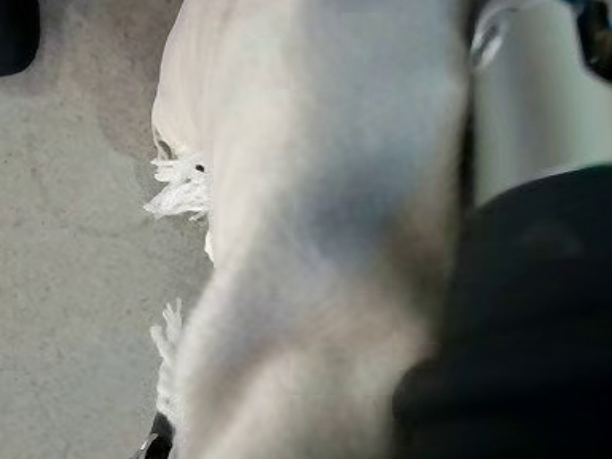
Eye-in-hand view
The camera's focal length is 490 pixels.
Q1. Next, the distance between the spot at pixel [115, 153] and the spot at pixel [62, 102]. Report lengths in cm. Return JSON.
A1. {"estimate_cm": 5}

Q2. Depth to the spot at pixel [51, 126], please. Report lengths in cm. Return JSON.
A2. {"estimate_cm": 35}

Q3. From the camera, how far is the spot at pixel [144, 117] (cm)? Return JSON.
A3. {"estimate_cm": 37}

